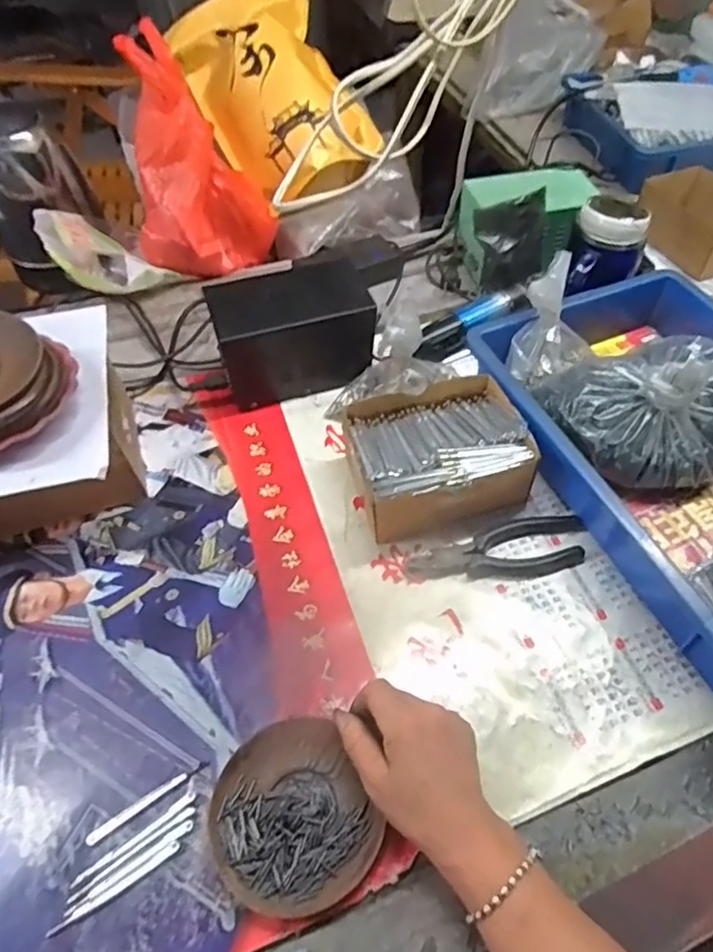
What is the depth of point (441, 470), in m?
0.547
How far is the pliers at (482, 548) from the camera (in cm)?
55.0
